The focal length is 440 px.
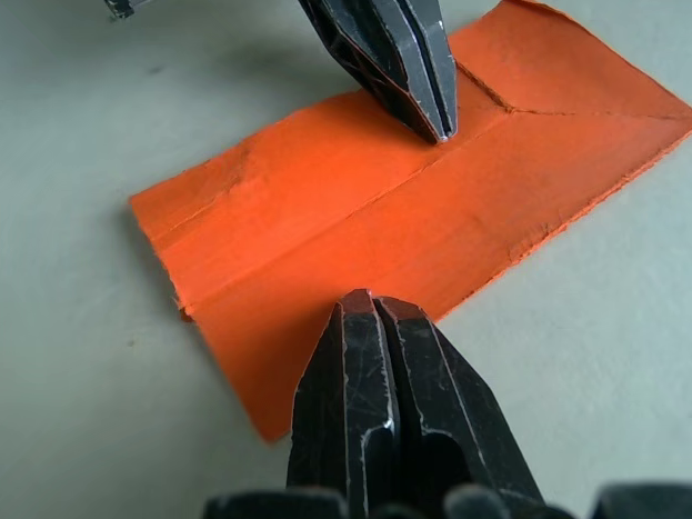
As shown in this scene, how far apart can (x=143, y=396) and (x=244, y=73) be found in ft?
0.343

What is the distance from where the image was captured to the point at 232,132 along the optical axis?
0.443ft

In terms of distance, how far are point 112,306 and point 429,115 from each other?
100mm

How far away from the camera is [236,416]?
10.0 centimetres

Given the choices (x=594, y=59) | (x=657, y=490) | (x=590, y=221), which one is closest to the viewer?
(x=657, y=490)

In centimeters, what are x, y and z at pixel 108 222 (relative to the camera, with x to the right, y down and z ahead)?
(-6.8, -1.0, 12.3)

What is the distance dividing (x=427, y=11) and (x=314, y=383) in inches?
3.96

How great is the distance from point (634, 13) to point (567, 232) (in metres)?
0.094

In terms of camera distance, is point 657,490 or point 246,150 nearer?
point 657,490

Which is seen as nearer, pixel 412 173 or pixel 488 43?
pixel 412 173

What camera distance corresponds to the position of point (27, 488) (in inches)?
3.62

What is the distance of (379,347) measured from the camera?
0.237 ft

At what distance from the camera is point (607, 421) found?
0.319 feet

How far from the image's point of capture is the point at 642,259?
11.6cm

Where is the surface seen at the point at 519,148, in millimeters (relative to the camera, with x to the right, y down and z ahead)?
(52, -34, 131)

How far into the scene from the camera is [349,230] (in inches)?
4.61

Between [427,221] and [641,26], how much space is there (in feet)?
0.355

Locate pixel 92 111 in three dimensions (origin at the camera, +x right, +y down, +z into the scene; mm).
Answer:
(-83, -49, 141)

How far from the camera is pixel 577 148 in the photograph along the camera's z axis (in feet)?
0.425

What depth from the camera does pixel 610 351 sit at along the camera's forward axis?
0.104 m

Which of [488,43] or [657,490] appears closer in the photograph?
[657,490]

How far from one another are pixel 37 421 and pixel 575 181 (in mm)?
151

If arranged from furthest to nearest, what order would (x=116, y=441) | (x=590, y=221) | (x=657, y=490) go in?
1. (x=590, y=221)
2. (x=116, y=441)
3. (x=657, y=490)
